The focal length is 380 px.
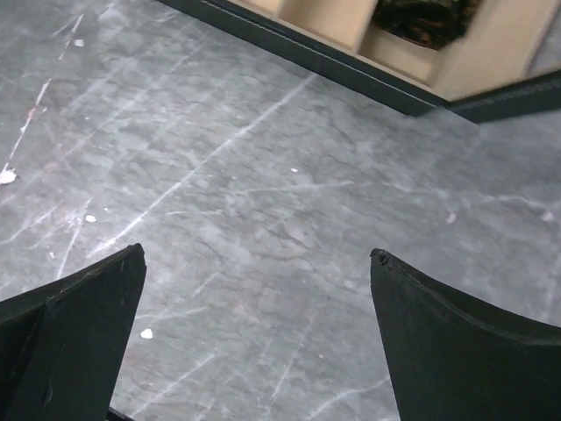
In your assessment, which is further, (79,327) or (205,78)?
(205,78)

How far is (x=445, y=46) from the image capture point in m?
0.270

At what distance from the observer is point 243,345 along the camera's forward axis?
31.2 centimetres

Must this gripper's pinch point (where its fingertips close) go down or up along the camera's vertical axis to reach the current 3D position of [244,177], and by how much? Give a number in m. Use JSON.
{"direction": "up", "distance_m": 0.044}

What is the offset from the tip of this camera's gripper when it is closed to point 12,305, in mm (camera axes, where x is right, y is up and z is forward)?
(-53, -4, -62)

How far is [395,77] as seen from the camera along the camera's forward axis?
0.251 m

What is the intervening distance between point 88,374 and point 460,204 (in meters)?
0.283

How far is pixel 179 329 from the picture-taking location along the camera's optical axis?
12.33 inches

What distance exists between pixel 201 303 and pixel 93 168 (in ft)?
0.466

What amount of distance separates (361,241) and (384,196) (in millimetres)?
40

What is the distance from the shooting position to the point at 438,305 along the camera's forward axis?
0.294 feet

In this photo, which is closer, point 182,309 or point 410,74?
point 410,74

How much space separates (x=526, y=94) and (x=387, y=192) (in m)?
0.130

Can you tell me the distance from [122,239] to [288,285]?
0.466 feet

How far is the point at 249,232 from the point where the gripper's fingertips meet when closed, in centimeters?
15.8

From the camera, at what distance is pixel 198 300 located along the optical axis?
1.021ft

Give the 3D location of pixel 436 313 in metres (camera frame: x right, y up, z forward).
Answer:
(0.036, -0.024, 0.090)

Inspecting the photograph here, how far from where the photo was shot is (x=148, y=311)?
1.026ft

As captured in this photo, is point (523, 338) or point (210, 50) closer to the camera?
point (523, 338)

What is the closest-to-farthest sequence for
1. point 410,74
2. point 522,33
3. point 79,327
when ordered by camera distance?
point 79,327 < point 522,33 < point 410,74

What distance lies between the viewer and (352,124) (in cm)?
30.0

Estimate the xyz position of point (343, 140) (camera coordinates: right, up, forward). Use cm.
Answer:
(4.9, 5.5, 30.1)

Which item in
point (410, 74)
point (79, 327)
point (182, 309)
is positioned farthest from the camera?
point (182, 309)

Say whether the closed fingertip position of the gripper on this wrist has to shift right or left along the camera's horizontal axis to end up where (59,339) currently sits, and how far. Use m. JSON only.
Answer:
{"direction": "left", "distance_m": 0.043}

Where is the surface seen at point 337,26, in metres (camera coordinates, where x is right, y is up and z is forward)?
(0.043, 0.141, 0.292)

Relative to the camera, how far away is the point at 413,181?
301mm

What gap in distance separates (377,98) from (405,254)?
0.124 m
